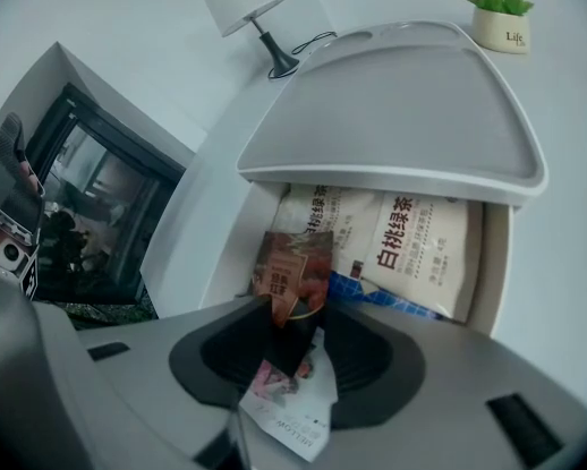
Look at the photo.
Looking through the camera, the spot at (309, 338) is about 11.7 cm away.
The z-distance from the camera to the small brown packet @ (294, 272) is 12.1 cm.
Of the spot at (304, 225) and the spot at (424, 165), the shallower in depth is the spot at (424, 165).
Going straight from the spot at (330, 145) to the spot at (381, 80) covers 7.0 cm.
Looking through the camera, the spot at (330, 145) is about 8.5 cm away.
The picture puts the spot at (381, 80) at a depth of 8.2 cm.
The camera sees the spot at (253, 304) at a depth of 9.9 cm.
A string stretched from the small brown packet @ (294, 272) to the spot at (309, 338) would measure 5.0 cm.
